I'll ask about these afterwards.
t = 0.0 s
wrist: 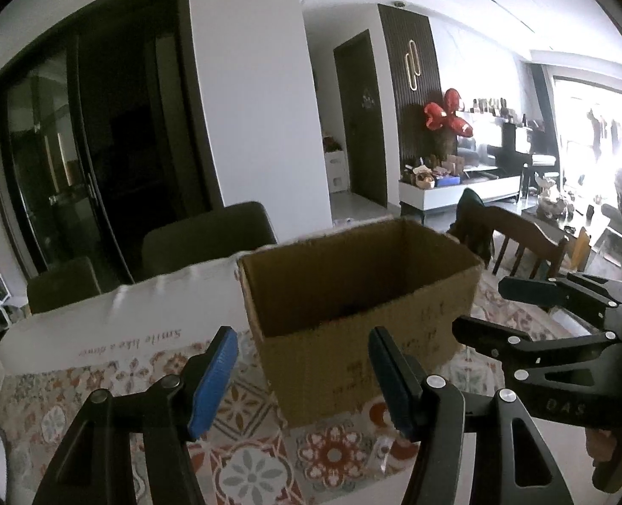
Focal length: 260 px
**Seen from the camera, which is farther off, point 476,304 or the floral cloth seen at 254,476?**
Point 476,304.

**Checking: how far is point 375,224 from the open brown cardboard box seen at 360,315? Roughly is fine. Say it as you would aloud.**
Seventeen centimetres.

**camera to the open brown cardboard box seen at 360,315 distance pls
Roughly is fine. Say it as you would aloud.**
Nineteen centimetres.

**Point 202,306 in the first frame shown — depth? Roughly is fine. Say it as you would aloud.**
Forty-seven centimetres.

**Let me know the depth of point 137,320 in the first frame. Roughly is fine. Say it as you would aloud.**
Forty-five centimetres.

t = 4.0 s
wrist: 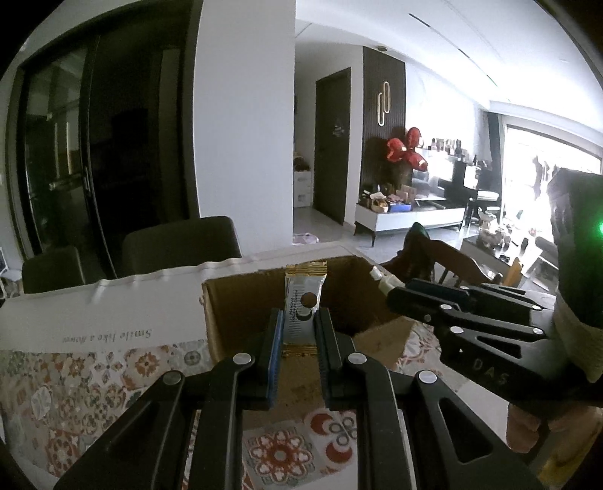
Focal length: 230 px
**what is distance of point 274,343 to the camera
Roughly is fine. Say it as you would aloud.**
Nine centimetres.

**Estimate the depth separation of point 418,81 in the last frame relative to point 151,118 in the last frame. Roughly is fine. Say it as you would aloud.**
One hundred five centimetres.

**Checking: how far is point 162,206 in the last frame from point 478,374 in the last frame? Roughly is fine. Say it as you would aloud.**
One hundred sixty-two centimetres.

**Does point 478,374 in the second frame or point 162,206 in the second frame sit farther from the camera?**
Point 162,206 in the second frame.

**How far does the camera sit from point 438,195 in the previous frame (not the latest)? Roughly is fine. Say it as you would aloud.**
Two hundred nineteen centimetres.

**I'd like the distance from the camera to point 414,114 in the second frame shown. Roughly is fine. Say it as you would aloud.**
Two hundred twenty-seven centimetres.

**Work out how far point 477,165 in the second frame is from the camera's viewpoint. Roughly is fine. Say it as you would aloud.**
Two hundred eighty-four centimetres.

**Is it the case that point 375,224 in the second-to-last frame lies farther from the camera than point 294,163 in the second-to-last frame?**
Nope.

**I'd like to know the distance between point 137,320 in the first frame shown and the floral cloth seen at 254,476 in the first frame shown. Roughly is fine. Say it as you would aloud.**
Forty-one centimetres.

